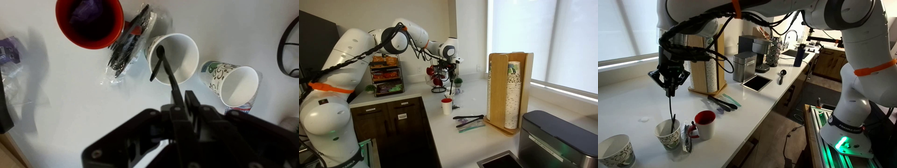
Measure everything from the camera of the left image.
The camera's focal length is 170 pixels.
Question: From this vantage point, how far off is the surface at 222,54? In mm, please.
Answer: 436 millimetres or so.

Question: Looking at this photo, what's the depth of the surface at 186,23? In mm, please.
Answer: Roughly 383 millimetres.

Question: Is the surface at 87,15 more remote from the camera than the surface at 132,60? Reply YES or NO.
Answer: NO

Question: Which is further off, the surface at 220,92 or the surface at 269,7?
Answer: The surface at 269,7 sits farther back.

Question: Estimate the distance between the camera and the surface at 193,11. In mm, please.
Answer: 378 millimetres, roughly.

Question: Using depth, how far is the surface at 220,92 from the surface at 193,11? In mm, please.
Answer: approx 187 millimetres

